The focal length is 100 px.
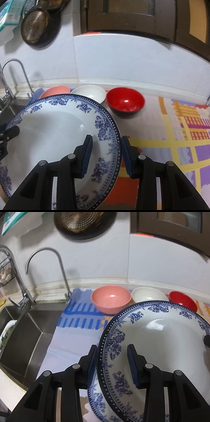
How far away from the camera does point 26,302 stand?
39.2 cm

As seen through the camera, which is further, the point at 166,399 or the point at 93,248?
the point at 93,248

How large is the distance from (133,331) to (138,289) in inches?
9.75

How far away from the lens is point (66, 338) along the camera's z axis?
0.277 meters

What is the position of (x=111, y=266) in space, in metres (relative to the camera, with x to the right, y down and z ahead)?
(0.022, -0.198, 0.360)

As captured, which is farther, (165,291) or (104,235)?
(165,291)

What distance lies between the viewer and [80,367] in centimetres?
7.5

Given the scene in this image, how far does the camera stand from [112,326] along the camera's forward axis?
13.8cm

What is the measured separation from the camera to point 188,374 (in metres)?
0.090

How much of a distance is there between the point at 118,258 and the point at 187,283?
0.331 meters

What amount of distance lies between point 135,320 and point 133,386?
0.093m

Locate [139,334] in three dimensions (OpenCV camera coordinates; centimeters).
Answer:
(4.8, 2.5, 13.6)

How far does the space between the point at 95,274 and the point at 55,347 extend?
313mm

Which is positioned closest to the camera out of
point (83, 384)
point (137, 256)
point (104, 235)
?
point (83, 384)

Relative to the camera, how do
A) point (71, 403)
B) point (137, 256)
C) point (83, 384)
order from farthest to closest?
point (137, 256)
point (83, 384)
point (71, 403)

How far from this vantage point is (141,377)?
0.212 ft

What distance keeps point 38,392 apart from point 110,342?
0.097 m

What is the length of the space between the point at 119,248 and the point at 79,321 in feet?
0.960

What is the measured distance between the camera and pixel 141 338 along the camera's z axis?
0.133 metres

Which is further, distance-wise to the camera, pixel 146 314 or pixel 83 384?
pixel 146 314

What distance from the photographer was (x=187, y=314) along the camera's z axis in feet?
0.467

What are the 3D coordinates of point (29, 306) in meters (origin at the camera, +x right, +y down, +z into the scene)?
(-0.400, -0.059, 0.428)

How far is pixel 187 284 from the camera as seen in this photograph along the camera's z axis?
1.098 ft
